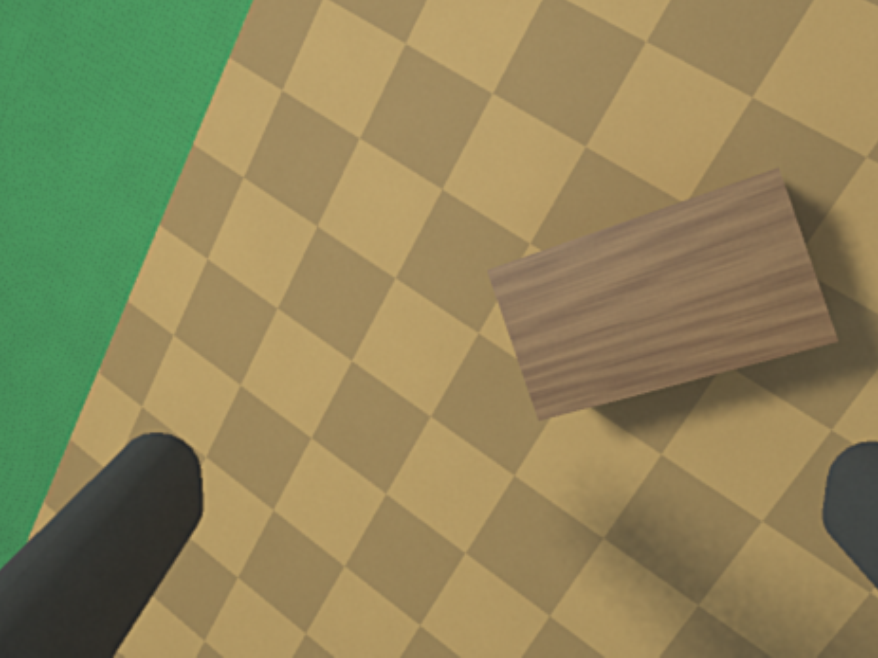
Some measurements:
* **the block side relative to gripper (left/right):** Right.
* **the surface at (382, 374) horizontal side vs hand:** Left.
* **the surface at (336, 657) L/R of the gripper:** Left.
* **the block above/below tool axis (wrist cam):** Up by 18 mm.
